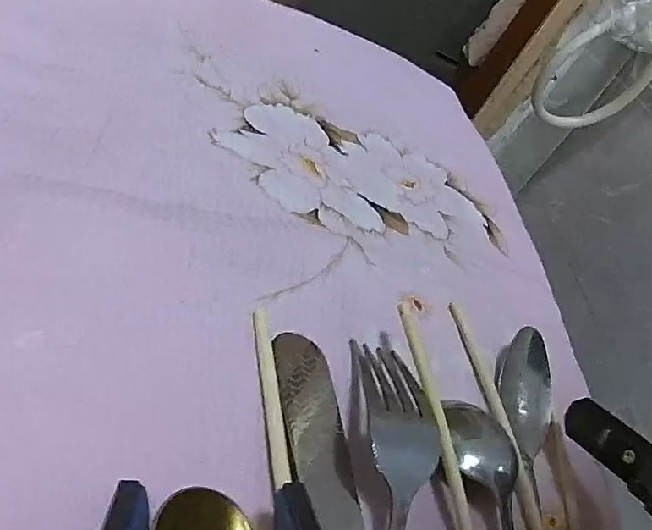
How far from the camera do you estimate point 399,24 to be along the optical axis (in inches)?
44.07

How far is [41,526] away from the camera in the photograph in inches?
3.86

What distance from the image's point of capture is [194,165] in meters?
0.221

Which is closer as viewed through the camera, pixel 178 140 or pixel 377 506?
pixel 377 506

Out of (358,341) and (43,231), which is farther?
(358,341)

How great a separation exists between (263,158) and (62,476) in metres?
0.180

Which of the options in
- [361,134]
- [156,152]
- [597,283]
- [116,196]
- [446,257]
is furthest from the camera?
[597,283]

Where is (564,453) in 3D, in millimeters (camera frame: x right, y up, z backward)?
(116, -80, -216)

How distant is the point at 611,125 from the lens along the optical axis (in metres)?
0.806

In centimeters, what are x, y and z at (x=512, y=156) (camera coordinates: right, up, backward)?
(36.4, 21.7, -95.0)

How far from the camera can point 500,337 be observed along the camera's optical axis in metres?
0.247

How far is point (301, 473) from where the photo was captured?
0.142 m

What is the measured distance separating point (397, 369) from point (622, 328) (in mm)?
673

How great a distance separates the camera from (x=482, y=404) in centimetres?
20.6

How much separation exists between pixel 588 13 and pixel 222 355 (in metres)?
0.902

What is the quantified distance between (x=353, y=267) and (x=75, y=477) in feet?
0.461

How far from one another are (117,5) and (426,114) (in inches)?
9.53

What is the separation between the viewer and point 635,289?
69.9 centimetres

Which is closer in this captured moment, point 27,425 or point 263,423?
point 27,425

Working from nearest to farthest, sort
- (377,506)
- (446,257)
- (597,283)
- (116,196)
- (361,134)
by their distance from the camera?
(377,506) → (116,196) → (446,257) → (361,134) → (597,283)

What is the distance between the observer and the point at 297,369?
0.552 ft

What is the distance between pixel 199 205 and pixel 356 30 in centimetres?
106.1

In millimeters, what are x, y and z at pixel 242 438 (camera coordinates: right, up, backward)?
(-23, -50, -142)
